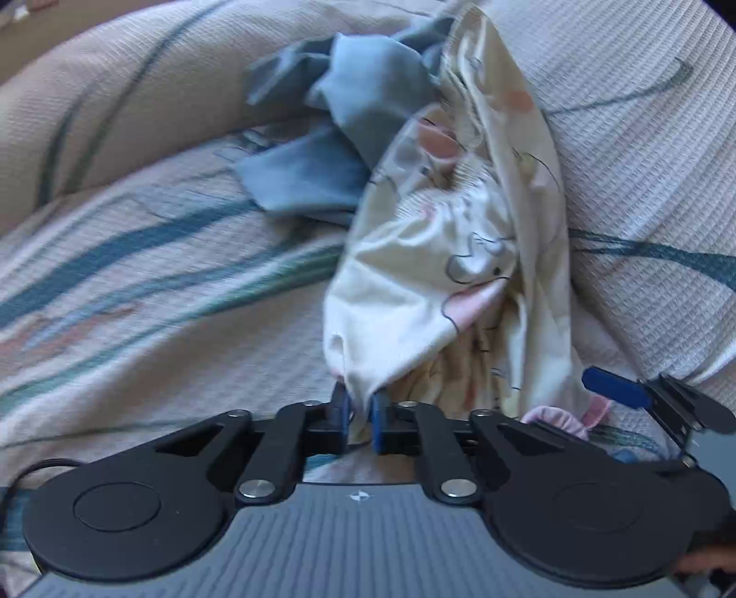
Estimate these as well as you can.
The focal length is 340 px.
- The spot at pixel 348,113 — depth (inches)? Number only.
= 8.1
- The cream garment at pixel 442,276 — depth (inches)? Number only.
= 7.3
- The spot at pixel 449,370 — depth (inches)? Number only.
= 6.9
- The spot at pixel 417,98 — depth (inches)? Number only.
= 8.4
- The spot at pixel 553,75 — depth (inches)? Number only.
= 9.4
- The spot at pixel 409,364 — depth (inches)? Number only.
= 5.8
